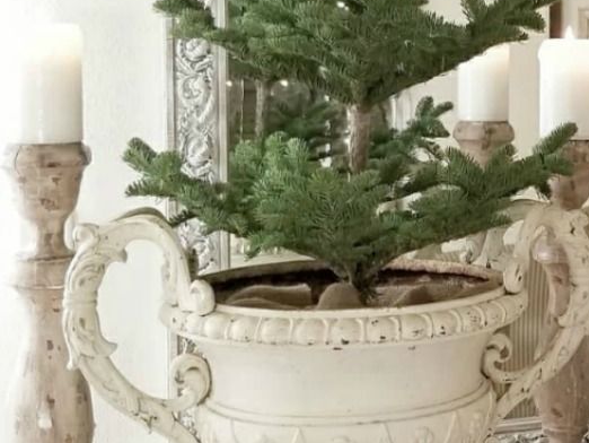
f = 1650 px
How wide is the white pillar candle at column 50, row 86 from the gripper's point of view? Answer in a sentence.
Answer: The width across the white pillar candle at column 50, row 86 works out to 0.07 m.
what length is the white pillar candle at column 50, row 86
Answer in a sentence.
Answer: The maximum extent of the white pillar candle at column 50, row 86 is roughly 0.13 m.
What is the depth value of the distressed wood candle holder at column 566, row 398? Answer in a sentence.
Answer: The distressed wood candle holder at column 566, row 398 appears at a camera distance of 2.02 m.
